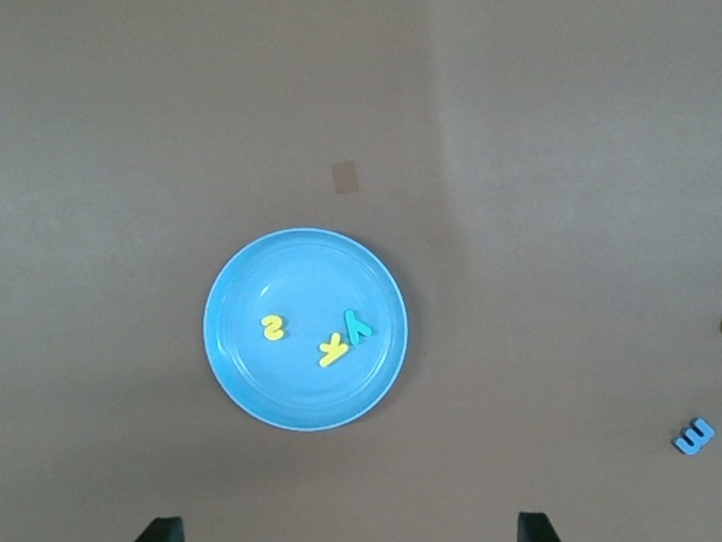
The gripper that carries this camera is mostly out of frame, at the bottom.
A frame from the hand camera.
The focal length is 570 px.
Query: Compared with the jaws, is the blue plate at pixel (x=299, y=276) on the left or the right?
Result: Going by the photo, left.
Query: Is the blue plate at pixel (x=299, y=276) beyond where the jaws end up after a 35 inches advance along their pointing direction? True or false?
Result: False.
